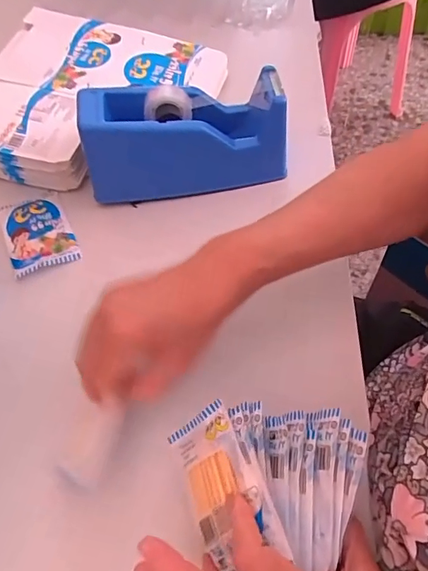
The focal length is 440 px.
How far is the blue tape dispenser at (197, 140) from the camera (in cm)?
44.8
